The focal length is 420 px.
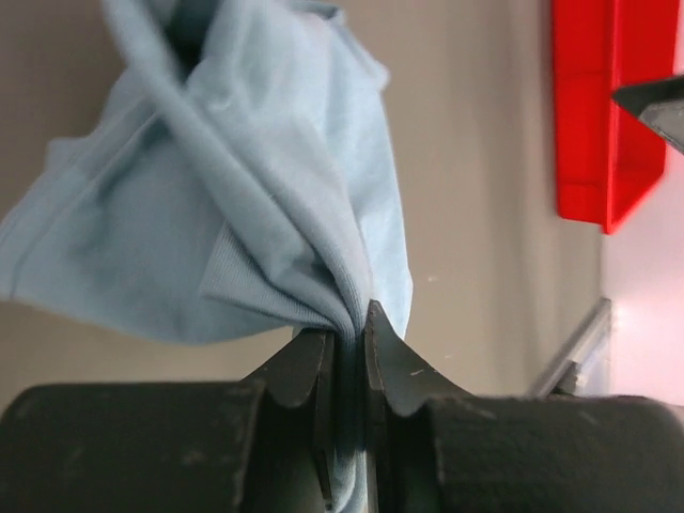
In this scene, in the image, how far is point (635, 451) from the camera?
0.100 ft

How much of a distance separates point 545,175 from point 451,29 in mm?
277

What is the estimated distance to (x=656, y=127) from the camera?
34.4 cm

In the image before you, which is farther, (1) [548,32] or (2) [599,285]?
(2) [599,285]

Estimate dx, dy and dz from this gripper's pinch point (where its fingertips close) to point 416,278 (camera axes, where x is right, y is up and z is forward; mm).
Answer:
(68, -2, 270)

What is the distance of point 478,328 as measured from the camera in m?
0.52

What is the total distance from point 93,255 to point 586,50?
0.59m

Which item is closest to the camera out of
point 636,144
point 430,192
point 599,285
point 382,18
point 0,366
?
point 0,366

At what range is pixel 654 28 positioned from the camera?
66.2 centimetres

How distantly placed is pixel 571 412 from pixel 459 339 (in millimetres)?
484

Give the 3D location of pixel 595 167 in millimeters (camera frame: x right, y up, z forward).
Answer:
(333, 121, 554)

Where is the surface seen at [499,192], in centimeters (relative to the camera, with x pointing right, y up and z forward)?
(18.4, 7.8, 50.4)

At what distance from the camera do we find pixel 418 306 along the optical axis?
1.409 ft

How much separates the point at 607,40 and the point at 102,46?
53.2cm

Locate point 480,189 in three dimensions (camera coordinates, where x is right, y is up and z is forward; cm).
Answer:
(15.1, 7.7, 47.5)

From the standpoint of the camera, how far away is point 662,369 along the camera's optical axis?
0.89m

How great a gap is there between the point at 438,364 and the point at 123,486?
471mm

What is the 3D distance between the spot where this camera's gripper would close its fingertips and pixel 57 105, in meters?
0.18

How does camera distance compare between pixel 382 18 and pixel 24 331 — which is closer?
pixel 24 331

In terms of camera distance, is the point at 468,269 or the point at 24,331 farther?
the point at 468,269

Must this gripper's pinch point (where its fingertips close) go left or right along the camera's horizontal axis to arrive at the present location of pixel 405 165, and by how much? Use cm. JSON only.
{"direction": "right", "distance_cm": 5.2}

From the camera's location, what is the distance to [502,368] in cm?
58.7

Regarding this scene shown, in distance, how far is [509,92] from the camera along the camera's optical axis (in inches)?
19.04

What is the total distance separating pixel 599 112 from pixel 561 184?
0.11 metres

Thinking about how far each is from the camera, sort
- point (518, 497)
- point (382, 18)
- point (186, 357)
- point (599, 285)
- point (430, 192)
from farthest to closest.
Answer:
point (599, 285)
point (430, 192)
point (382, 18)
point (186, 357)
point (518, 497)

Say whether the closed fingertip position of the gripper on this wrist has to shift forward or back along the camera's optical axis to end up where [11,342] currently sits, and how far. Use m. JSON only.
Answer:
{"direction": "forward", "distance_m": 0.058}

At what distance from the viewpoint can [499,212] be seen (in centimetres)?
51.1
